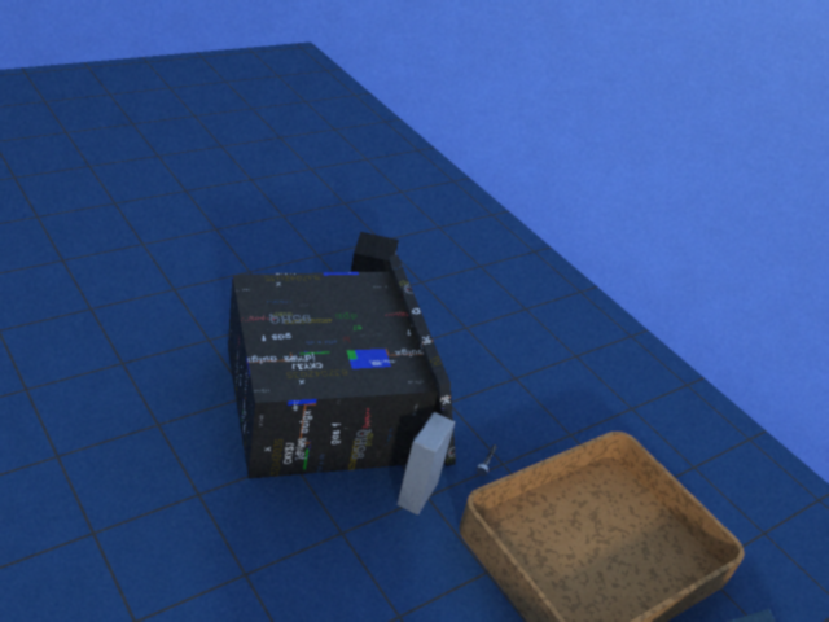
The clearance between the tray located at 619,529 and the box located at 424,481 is 0.9 inches.
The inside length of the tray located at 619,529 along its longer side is 4.9 inches.
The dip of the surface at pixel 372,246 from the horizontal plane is 0°.
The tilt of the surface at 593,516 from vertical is 90°.
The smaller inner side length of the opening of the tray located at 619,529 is 4.0 inches.
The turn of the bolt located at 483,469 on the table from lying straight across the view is 66°.
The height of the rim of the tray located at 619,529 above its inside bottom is 0.8 inches.
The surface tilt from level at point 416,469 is 90°.
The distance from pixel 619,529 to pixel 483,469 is 3.4 inches.
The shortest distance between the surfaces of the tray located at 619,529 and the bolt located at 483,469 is 0.7 inches.
